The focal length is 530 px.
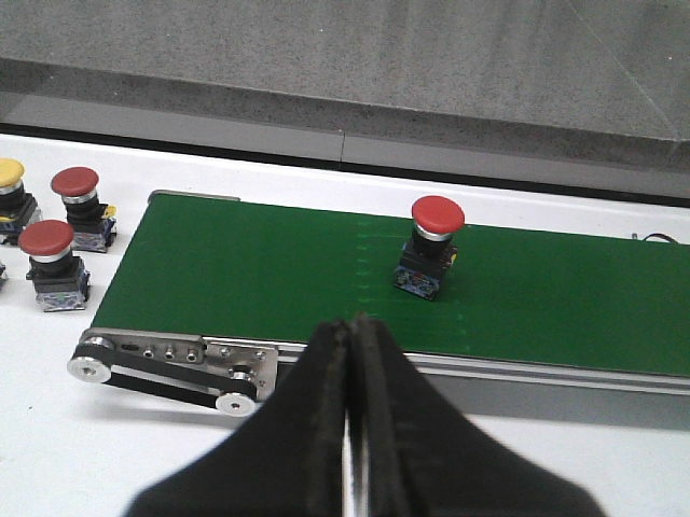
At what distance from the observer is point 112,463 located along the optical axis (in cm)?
36.1

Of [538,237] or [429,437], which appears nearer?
[429,437]

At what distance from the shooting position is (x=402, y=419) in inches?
3.00

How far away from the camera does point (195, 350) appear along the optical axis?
0.36 meters

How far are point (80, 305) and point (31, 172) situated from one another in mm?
216

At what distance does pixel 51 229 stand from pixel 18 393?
123mm

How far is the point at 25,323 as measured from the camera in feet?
1.42

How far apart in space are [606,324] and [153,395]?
338 mm

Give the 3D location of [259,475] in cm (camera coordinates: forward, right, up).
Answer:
(6.3, -1.0, -2.8)

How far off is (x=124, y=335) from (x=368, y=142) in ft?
1.20

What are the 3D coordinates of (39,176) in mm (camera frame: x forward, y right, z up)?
(574, -330, 63)

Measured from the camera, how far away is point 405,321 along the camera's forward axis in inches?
15.41

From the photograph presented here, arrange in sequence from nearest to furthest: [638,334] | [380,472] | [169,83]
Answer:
[380,472], [638,334], [169,83]

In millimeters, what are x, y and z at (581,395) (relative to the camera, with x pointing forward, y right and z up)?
(443, 196, -134)

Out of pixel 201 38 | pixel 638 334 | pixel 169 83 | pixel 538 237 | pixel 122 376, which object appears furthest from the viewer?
pixel 201 38

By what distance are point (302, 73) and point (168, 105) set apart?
0.508 ft

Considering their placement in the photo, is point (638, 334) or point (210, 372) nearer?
point (210, 372)

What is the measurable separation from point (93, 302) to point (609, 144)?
55.6cm

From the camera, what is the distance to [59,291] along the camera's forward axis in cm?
43.1

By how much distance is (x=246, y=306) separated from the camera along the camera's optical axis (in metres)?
0.39

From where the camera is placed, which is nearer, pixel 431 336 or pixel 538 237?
pixel 431 336

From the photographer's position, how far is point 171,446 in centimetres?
37.4

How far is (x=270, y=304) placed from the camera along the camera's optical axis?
390 mm
